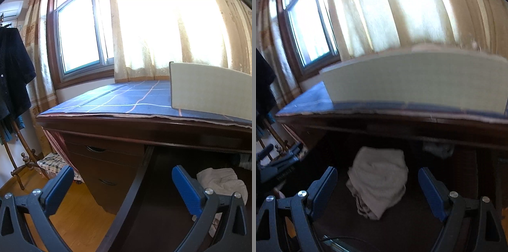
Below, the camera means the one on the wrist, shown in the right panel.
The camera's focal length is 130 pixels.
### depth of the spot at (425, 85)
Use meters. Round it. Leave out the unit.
0.17

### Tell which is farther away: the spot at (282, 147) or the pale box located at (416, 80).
spot at (282, 147)

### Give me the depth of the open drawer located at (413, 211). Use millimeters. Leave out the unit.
183

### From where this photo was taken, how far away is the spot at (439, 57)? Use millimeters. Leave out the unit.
129

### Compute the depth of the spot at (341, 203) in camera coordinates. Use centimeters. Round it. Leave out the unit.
22

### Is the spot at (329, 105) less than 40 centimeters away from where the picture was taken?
Yes.

